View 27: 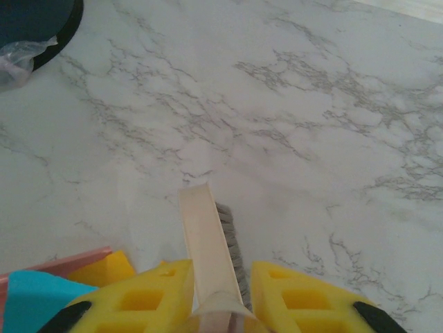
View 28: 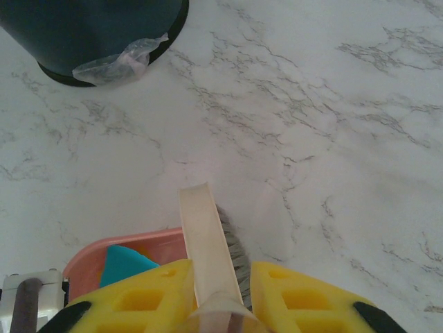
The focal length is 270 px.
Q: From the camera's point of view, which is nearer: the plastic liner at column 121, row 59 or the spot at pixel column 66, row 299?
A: spot at pixel column 66, row 299
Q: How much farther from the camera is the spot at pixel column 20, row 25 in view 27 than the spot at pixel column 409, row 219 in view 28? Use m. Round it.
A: 0.05
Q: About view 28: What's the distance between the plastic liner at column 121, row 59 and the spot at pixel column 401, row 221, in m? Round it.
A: 0.33
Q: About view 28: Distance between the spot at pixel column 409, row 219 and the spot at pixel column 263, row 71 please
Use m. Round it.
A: 0.20
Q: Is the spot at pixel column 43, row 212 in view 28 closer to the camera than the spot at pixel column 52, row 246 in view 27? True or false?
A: False.
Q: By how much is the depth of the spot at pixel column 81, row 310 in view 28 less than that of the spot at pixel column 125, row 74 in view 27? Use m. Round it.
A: 0.25
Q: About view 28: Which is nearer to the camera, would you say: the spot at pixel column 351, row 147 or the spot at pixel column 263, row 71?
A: spot at pixel column 351, row 147
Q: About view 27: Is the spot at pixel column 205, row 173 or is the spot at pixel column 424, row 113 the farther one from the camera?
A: spot at pixel column 424, row 113
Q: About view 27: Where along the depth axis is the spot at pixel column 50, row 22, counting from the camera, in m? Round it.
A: 0.30
